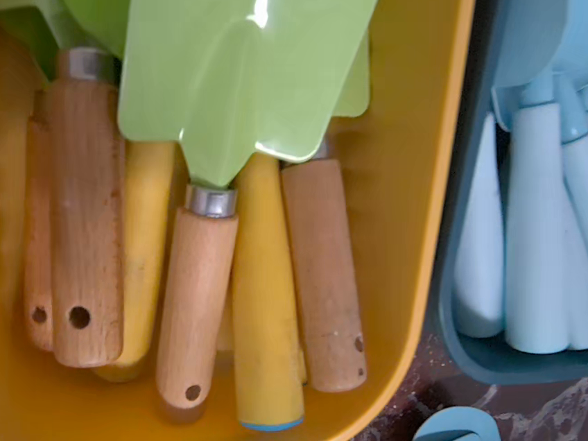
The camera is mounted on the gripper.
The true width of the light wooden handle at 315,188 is 22 mm.
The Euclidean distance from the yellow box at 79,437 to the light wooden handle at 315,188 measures 119 mm.
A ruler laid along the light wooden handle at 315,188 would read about 79 mm.
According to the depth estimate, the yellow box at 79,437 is 168 mm from the camera.
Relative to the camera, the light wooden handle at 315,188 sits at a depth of 168 mm.
